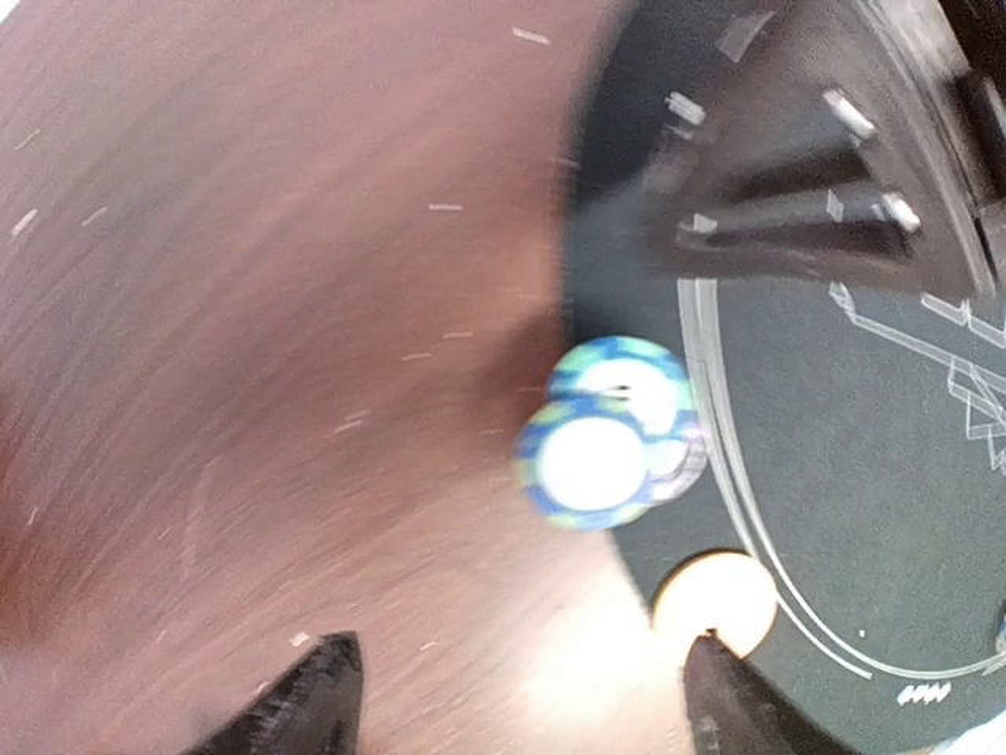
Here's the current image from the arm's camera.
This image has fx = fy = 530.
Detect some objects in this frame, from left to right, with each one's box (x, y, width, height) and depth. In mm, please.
- blue white poker chip: [514, 395, 138, 135]; 149 mm
- blue white poker chip: [547, 337, 160, 166]; 153 mm
- black mat: [564, 0, 442, 753]; 179 mm
- orange white round disc: [652, 552, 126, 115]; 176 mm

